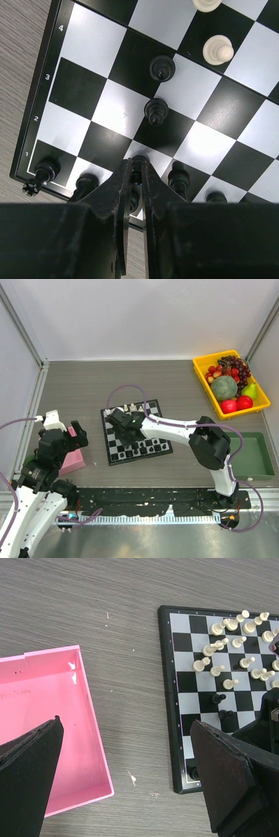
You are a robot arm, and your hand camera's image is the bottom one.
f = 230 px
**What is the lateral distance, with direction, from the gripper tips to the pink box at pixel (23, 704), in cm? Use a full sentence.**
The left/right gap between the gripper fingers and the pink box at pixel (23, 704) measures 14.0 cm to the left.

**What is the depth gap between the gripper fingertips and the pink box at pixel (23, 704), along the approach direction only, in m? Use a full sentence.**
The approach depth from the fingertips to the pink box at pixel (23, 704) is about 0.105 m.

